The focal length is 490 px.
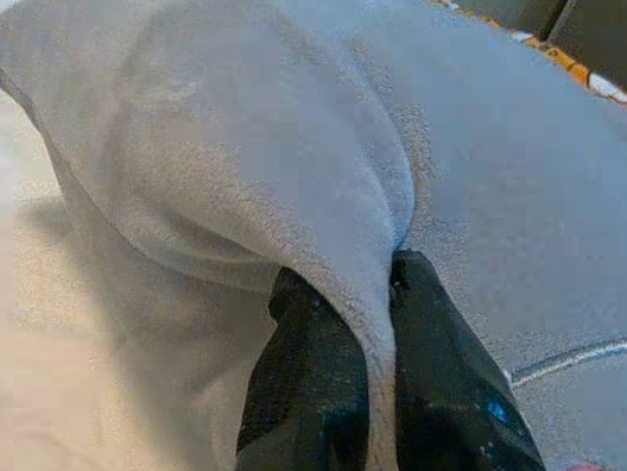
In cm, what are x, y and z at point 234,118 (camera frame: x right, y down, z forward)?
(-1.5, -2.2, 9.3)

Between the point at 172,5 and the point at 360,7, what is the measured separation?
0.048 m

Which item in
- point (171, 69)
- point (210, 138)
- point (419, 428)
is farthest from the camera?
point (171, 69)

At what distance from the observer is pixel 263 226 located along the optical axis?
7.6 centimetres

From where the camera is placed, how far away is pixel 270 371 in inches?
2.54

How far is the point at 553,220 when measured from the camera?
11.1cm

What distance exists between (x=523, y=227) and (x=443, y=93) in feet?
0.125

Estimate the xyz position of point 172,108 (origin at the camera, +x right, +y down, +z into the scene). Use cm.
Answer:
(-3.0, -2.6, 10.2)

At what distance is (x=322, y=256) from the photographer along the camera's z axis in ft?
0.243

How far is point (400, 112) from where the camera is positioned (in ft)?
0.380

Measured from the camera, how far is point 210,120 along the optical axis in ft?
0.305

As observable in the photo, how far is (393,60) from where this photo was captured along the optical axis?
11.8 centimetres

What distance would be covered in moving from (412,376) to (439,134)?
2.63 inches

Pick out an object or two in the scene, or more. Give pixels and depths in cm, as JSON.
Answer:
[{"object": "grey pillow", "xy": [292, 152], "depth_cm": 8.5}]

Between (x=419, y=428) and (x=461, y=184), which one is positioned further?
(x=461, y=184)

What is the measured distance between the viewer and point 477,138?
0.390 ft

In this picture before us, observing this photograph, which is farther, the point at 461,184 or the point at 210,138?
the point at 461,184

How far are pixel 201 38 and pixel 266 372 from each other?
0.082 metres
